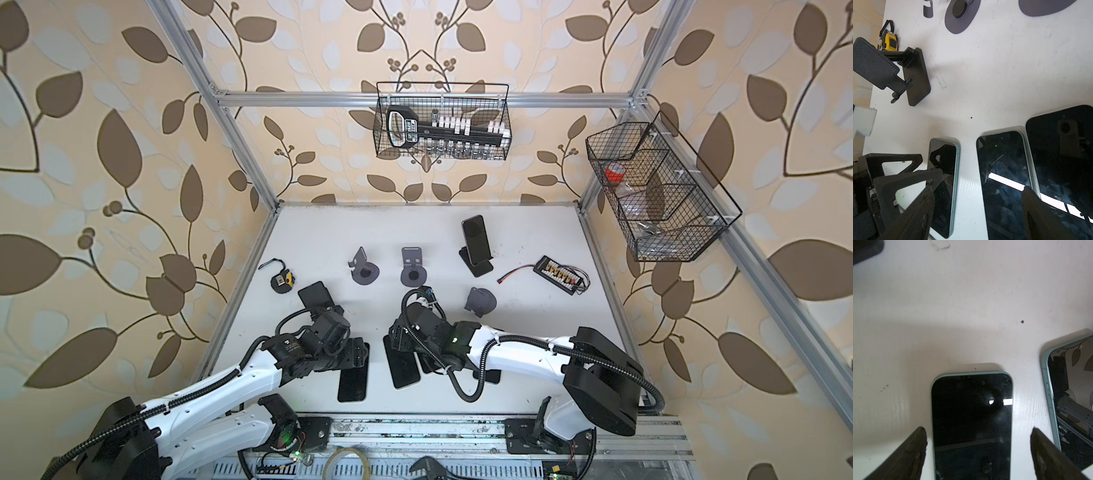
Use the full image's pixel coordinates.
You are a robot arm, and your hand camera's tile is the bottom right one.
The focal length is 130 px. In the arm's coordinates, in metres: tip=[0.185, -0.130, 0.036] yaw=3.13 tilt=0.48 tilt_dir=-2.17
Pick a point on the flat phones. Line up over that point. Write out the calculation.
Flat phones: pixel (972, 416)
Going straight down, the gripper lands at: (970, 420)
Gap right in the image ≈ 0.002 m
Gap up in the image ≈ 0.003 m
Image right, in the arm's axes = (cos(yaw), sin(yaw)) = (cos(3.13), sin(3.13)) = (-1.000, 0.012)
Image up, in the arm's axes = (-sin(yaw), cos(yaw)) = (-0.012, -1.000)
Move = gap right × image right + gap up × image up = 0.002 × (-1.000, 0.012) + 0.003 × (-0.012, -1.000) = (-0.002, -0.003) m
New position = tip + move = (0.185, -0.130) + (-0.002, -0.003) = (0.183, -0.133) m
Length of the move = √((-0.002)² + (-0.003)²) = 0.004 m
Lined up before the move (within 0.02 m)? 0.004 < 0.02, so yes
